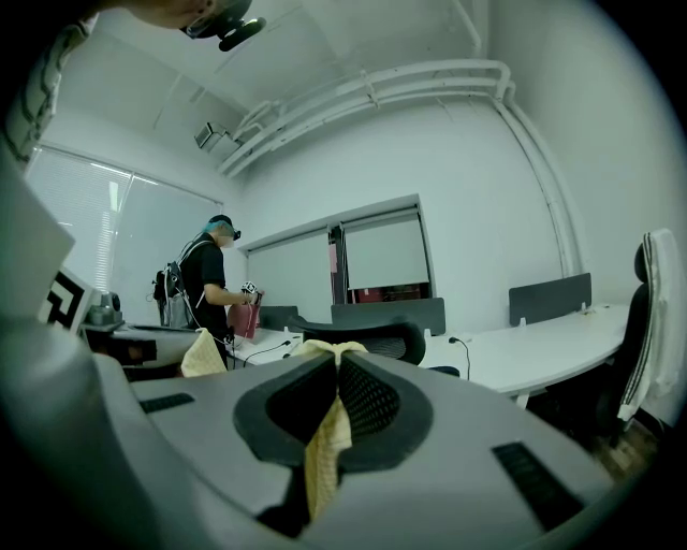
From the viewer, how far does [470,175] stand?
0.94m

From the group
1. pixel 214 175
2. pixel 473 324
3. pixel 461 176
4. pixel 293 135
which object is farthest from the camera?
pixel 214 175

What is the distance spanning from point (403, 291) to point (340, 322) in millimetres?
570

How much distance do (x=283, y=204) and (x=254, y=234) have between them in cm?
52.8

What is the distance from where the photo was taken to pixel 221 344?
0.83 metres

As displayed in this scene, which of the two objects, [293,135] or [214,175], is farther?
[214,175]

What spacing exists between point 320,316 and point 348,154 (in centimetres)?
158.0

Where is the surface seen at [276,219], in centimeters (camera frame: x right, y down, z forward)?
(-72.6, -55.7, 166.1)

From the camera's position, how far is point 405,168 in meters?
1.15

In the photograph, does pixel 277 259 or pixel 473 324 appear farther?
pixel 277 259

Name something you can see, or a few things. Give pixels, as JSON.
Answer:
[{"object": "chair", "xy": [376, 334]}]

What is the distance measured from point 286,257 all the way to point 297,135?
1334mm

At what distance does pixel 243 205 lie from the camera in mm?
1993

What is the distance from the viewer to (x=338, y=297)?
4.797ft

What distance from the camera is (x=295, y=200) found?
1572 millimetres

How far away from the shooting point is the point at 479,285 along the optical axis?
884mm

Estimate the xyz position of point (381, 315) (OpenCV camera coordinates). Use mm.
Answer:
(263, 303, 1071)

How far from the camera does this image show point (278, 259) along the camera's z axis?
1.76 meters
